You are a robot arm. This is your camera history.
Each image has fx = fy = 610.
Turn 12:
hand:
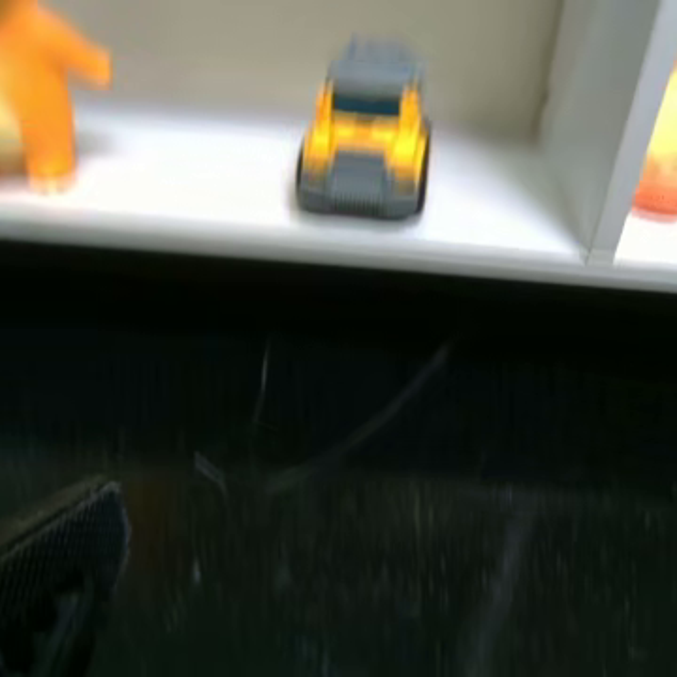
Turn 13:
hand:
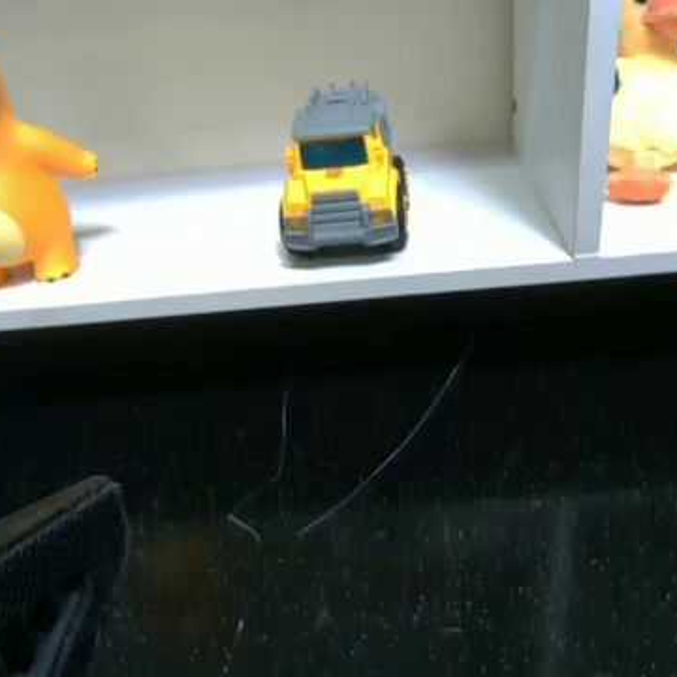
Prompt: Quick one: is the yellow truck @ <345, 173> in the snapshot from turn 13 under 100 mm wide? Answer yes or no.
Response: yes

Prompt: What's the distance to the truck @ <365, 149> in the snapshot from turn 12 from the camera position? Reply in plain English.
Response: The estimated depth of the truck @ <365, 149> in the snapshot from turn 12 from the camera is 295 mm.

